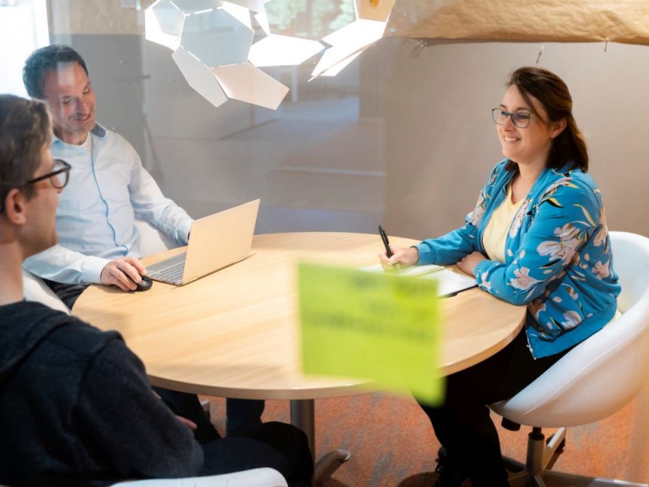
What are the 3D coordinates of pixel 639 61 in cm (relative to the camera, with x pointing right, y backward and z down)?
(83, -192, -48)

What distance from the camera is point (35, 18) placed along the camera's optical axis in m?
1.26

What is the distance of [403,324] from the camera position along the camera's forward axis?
117cm

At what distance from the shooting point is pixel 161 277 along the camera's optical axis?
177cm

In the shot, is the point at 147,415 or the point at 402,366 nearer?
the point at 147,415

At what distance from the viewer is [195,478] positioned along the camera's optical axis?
3.09ft

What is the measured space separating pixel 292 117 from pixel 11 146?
86cm

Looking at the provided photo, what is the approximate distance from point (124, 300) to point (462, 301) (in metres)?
0.75

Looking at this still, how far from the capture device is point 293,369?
128 centimetres

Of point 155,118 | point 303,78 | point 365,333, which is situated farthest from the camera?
point 155,118

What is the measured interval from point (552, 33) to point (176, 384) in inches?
54.0

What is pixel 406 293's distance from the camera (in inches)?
47.7

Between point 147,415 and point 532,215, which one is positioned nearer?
point 147,415

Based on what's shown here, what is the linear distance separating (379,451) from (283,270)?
696 mm

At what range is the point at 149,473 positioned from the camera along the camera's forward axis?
93 centimetres

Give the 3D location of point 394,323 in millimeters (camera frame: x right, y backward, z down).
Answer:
(112, -1161, 127)

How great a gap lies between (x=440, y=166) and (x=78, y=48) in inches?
34.9

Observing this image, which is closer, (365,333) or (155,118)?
(365,333)

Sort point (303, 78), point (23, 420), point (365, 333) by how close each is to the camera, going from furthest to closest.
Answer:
point (303, 78)
point (365, 333)
point (23, 420)

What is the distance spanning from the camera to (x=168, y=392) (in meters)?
1.55

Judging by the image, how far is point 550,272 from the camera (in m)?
1.53

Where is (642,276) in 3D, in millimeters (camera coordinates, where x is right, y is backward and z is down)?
(760, -1729, 79)

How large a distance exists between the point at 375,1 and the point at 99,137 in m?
0.65
